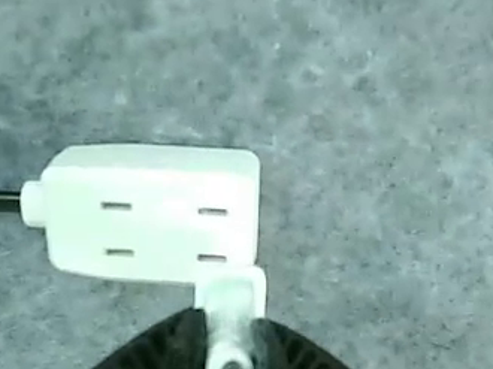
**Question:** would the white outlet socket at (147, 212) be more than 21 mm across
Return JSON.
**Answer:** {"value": true}

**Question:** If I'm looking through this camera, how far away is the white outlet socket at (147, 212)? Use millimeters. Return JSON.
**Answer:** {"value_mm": 151}

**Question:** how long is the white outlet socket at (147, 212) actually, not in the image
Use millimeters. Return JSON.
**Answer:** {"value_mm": 55}

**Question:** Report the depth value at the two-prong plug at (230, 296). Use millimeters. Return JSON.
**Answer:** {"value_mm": 143}

